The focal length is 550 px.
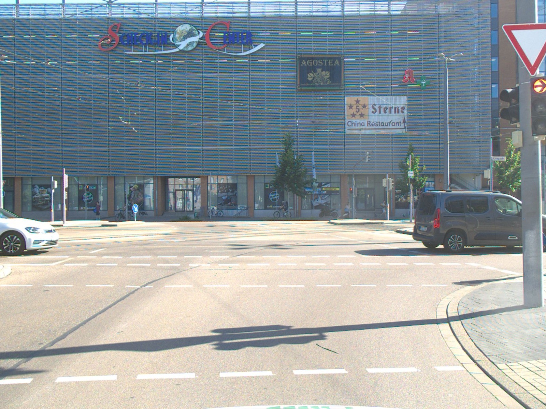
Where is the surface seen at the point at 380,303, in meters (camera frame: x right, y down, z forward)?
(1.67, 1.47, 8.55)

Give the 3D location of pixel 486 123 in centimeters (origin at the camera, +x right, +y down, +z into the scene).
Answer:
(2637, -958, 6772)

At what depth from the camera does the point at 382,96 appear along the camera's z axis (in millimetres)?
62087

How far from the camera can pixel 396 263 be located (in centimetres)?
1350

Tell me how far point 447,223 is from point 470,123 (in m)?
49.7

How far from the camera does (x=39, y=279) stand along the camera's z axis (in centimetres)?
1024

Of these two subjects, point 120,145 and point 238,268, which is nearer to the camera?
point 238,268

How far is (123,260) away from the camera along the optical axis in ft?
45.5

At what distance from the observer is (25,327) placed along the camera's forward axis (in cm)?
665

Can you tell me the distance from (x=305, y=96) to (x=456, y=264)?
50.7m

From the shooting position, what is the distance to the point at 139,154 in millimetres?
63252

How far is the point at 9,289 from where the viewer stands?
9212 mm

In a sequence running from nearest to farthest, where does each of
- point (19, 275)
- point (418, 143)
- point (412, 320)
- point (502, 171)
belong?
point (412, 320)
point (19, 275)
point (502, 171)
point (418, 143)

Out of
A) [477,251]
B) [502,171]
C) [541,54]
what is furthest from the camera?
[502,171]

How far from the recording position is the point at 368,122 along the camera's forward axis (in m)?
62.2

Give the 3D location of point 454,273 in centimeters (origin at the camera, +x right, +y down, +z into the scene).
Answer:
(392, 143, 1189)

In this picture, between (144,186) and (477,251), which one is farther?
(144,186)

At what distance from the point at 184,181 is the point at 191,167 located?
333cm

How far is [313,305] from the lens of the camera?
8.32 m

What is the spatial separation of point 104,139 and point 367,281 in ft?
187

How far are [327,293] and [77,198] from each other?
5940 centimetres

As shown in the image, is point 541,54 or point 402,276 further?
point 402,276

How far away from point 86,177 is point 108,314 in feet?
196
